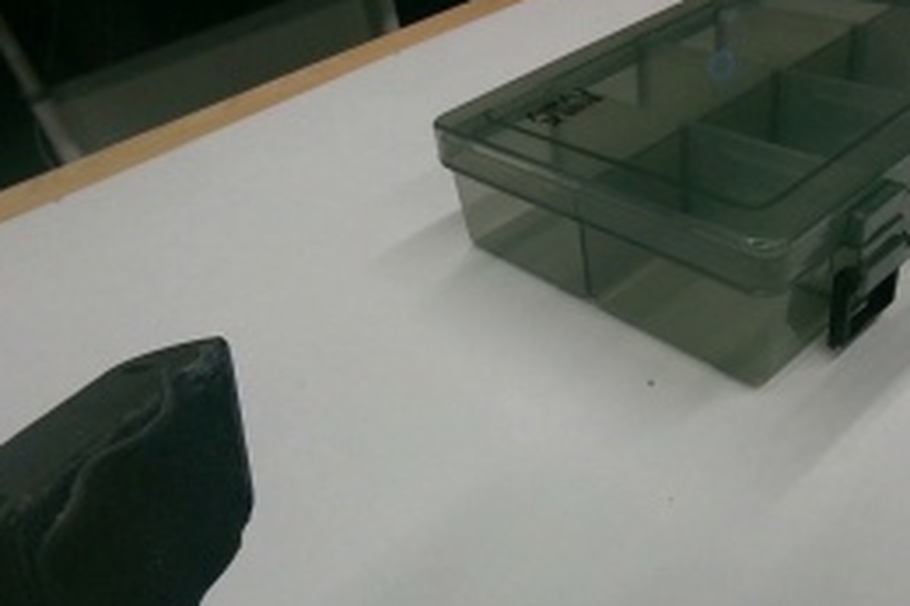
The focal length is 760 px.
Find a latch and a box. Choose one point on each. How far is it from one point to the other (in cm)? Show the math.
Latch: pixel (873, 253), depth ≈ 19.6 cm
Box: pixel (715, 169), depth ≈ 23.3 cm
Difference across the image ≈ 4.6 cm
Depth difference = 23.3 - 19.6 = 3.7 cm
Distance = sqrt(difference across the image^2 + depth difference^2) = sqrt(4.6^2 + 3.7^2) = 5.9 cm
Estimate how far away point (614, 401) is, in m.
0.210
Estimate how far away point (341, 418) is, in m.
0.219
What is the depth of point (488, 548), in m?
0.179
